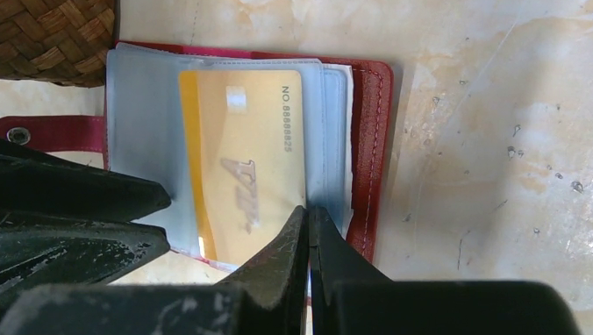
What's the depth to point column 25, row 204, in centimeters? roughly 16.5 centimeters
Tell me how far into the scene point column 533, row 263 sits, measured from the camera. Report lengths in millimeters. roughly 119 millimeters
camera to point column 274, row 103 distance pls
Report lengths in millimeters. roughly 144 millimeters
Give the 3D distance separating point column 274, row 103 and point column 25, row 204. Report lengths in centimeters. roughly 11.4 centimeters
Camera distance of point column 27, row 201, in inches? roughly 6.5 inches
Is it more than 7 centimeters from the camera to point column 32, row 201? yes
